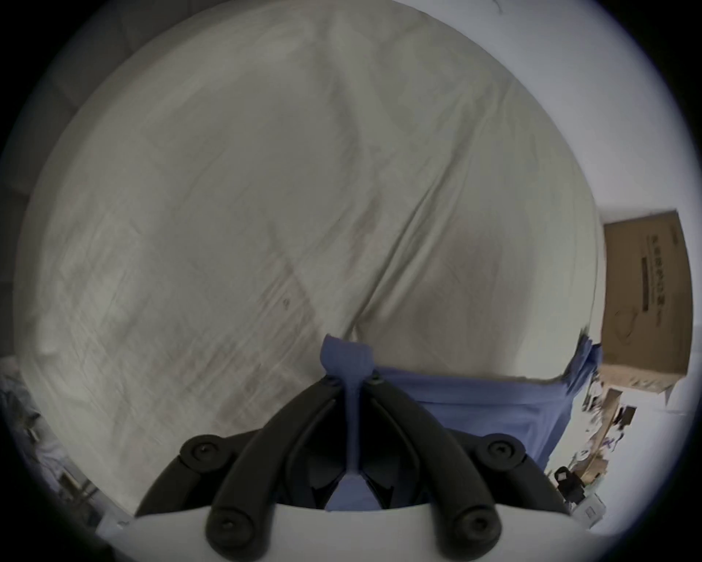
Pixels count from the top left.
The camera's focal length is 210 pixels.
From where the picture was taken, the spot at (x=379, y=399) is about 7.6 cm away.
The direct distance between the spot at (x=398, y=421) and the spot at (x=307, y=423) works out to 3.2 cm.
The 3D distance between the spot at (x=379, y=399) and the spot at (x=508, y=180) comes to 23.7 cm.
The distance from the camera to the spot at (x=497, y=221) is 16.2 cm.
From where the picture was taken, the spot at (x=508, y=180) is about 16.3 cm away.
